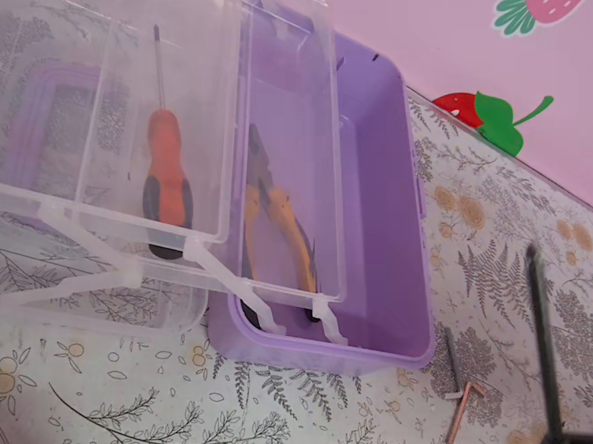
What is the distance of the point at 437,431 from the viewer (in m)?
0.372

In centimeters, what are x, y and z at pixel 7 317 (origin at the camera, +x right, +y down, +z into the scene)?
(-17.4, 5.4, 25.9)

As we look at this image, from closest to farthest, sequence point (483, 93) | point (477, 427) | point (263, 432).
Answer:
point (263, 432)
point (477, 427)
point (483, 93)

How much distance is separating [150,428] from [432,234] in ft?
1.098

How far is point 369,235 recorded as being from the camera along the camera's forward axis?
1.375 ft

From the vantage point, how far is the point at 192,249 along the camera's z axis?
19.9 cm

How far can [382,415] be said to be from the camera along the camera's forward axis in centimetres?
35.3

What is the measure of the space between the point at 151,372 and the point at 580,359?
48.7cm

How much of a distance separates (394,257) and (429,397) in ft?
0.404

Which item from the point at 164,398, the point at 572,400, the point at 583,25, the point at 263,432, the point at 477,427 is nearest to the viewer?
the point at 164,398

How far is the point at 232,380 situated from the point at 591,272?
20.83 inches

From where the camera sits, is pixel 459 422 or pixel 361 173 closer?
pixel 459 422

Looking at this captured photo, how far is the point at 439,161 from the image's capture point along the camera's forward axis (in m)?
0.540

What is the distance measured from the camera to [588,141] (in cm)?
63.4

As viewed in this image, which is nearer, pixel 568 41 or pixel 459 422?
pixel 459 422

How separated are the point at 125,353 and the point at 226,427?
0.271 feet

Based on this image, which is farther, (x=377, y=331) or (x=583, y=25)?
(x=583, y=25)

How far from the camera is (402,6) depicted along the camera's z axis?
53.5 cm

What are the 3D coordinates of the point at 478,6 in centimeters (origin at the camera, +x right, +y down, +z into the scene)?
(19.2, -20.8, 52.6)

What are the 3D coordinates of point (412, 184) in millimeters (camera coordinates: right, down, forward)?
(95, -26, 384)

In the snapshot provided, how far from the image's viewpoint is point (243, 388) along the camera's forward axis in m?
0.308

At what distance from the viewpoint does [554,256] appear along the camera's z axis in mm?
575

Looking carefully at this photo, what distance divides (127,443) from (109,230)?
0.144m
